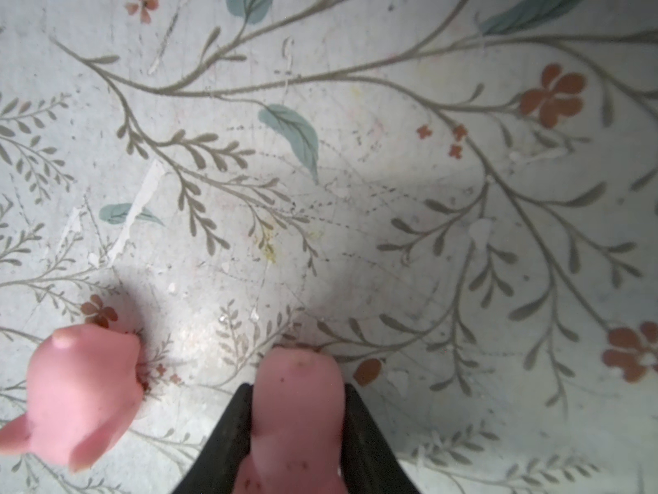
Query: So is point 557,30 further from the camera than 20 centimeters, would you say? Return a boolean.
Result: false
Query: What's the 3D distance point 464,175 to point 557,30? Tell me briefly.
Result: Roughly 4.1 centimeters.
Query: What's the z-distance of point 229,142 from the camera? Tell me briefly.
Result: Estimated at 8.6 centimeters.
Query: How far back from the lens is point 534,379? Tell me briefly.
Result: Around 9.7 centimeters.
Query: Estimate the camera's range to point 566,322. Answer in a sentence.
Result: It's 9.4 centimeters away.
Query: please estimate depth for point 515,271
Tell me briefly.
Result: Roughly 9.2 centimeters from the viewpoint.
Query: the depth at point 464,175? Tell me briefly.
Result: Looks like 8.7 centimeters.
